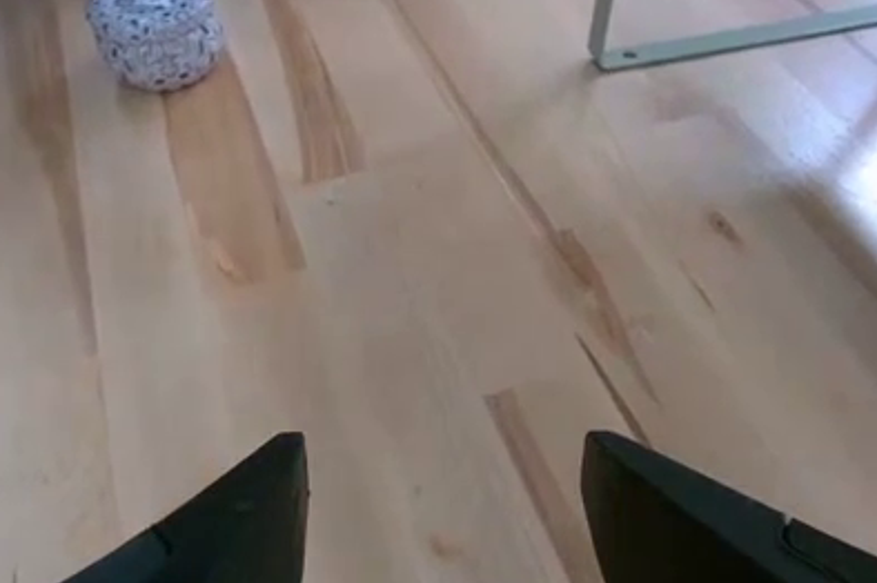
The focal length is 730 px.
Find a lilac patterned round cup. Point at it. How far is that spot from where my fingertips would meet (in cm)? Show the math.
Where the fingertips would meet: pixel (463, 470), depth ≈ 10.9 cm
Lilac patterned round cup: pixel (152, 16), depth ≈ 33.9 cm
Ahead = object depth − fingertip depth = 33.9 − 10.9 = 23.0 cm
Right of the fingertips ≈ -12.4 cm
Down from the fingertips ≈ -17.4 cm
Total distance = √(ahead² + right² + down²) = √(23.0² + (-12.4)² + (-17.4)²) = 31.4 cm
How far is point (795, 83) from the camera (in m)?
0.36
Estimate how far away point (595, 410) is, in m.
0.26
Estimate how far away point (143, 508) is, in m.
0.24
